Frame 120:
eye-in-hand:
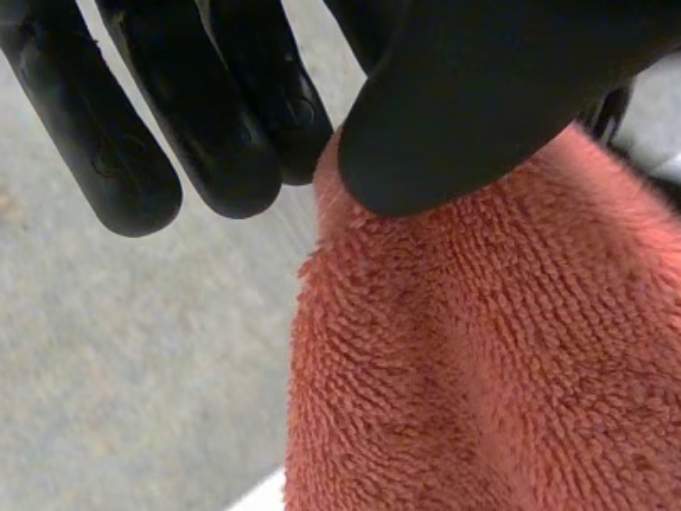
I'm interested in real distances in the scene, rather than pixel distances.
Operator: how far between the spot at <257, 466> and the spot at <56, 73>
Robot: roughly 0.689m
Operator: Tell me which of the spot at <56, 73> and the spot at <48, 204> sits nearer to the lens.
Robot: the spot at <56, 73>
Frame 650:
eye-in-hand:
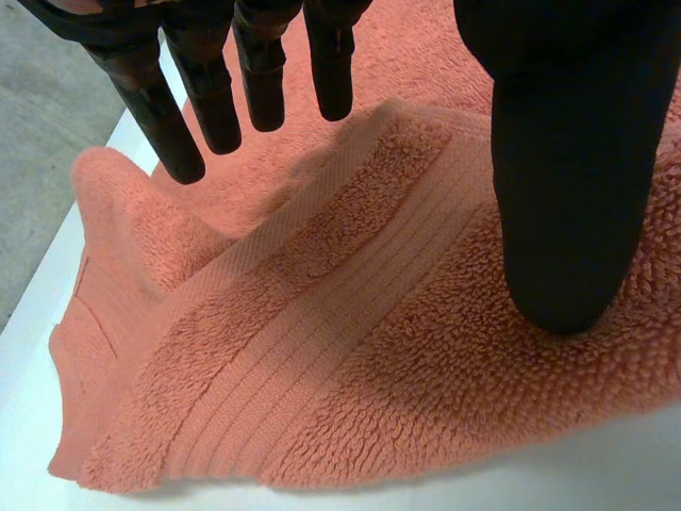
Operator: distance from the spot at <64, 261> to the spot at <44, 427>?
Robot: roughly 0.211m
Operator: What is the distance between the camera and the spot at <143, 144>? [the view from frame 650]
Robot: roughly 0.457m
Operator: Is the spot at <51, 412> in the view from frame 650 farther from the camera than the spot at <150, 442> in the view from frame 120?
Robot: no
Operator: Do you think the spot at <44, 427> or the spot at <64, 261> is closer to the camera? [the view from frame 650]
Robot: the spot at <44, 427>
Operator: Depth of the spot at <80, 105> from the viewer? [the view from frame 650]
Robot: roughly 0.538m
